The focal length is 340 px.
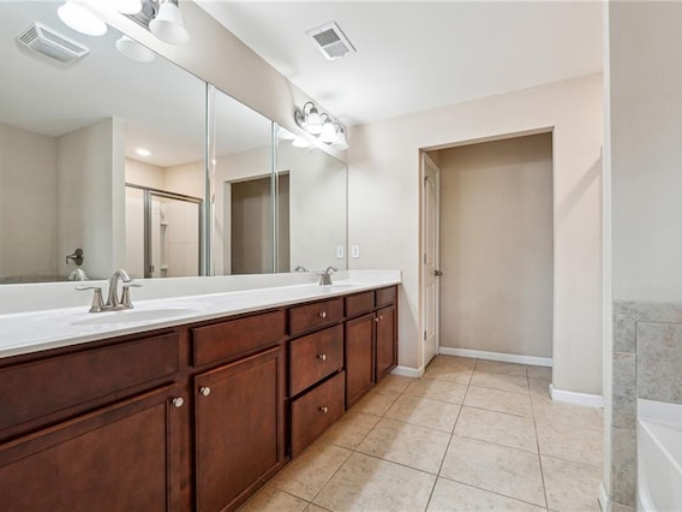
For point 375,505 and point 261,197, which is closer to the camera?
point 375,505

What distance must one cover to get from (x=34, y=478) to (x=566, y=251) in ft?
9.34

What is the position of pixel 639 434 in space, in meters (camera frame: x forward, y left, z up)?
(1.23, -1.06, -0.63)

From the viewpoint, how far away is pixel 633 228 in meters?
1.27

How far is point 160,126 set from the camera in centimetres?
159

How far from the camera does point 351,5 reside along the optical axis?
168 cm

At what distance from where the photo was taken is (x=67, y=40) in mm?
1239

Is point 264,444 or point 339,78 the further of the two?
point 339,78

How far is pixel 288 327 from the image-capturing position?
151cm

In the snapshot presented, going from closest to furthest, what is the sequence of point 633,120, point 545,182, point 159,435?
point 159,435 → point 633,120 → point 545,182

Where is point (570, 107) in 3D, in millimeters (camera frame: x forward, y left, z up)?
(2373, -1585, 1024)

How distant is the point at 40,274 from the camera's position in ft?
3.90

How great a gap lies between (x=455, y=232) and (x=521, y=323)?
1055 mm

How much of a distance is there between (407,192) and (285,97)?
122 centimetres

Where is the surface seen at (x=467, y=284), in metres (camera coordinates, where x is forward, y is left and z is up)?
(3.42, -1.27, -0.28)

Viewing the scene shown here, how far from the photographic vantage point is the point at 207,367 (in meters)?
1.13

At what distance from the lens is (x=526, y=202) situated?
10.4 ft

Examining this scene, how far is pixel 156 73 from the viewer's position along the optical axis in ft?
5.03

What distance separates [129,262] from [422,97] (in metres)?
2.29

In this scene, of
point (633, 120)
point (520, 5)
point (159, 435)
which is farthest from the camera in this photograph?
point (520, 5)

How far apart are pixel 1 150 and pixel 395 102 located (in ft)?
7.78

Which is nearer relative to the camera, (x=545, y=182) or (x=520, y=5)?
(x=520, y=5)

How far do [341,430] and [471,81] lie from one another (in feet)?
8.01
